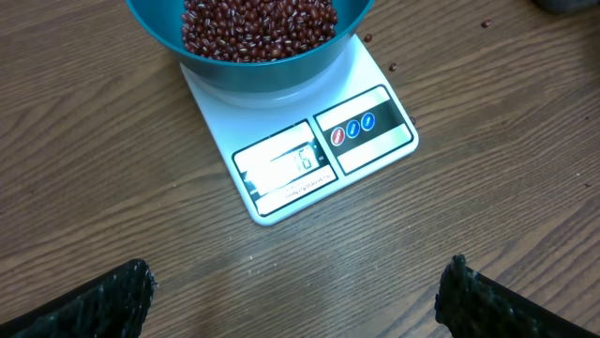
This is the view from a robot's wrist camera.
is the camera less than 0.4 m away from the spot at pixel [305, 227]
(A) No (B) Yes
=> (B)
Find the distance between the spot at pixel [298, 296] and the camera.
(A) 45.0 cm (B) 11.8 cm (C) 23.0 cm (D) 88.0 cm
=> (C)
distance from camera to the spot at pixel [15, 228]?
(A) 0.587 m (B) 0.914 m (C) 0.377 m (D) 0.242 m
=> (D)
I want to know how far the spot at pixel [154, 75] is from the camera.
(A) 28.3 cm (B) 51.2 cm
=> (A)
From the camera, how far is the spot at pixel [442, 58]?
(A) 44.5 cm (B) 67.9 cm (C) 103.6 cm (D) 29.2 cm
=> (D)
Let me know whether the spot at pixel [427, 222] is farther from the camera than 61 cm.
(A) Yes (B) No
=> (B)
